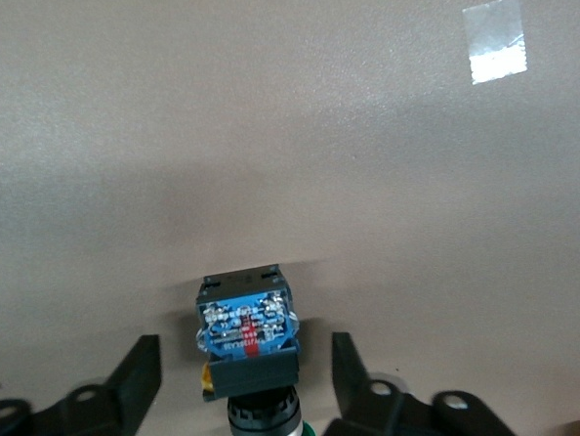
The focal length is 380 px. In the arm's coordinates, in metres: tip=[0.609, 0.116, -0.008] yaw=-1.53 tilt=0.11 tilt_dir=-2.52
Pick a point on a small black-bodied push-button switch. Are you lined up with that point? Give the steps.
Small black-bodied push-button switch: pixel (248, 343)
Going straight down, the gripper lands at: (246, 348)
Offset right in the image: about 0.001 m
Offset up in the image: about 0.016 m
Image right, in the arm's axes = (cos(yaw), sin(yaw)) = (cos(-1.53), sin(-1.53)) = (0.041, -0.999)
Image up, in the arm's axes = (-sin(yaw), cos(yaw)) = (0.999, 0.041)
Move = offset right * image right + offset up * image up = 0.001 * (0.041, -0.999) + 0.016 * (0.999, 0.041) = (0.016, 0.000) m
Target = tip + move = (0.609, 0.116) + (0.016, 0.000) = (0.625, 0.116) m
Length of the move = sqrt(0.016^2 + 0.000^2) = 0.016 m
Lined up (within 0.02 m)? 0.016 < 0.02, so yes
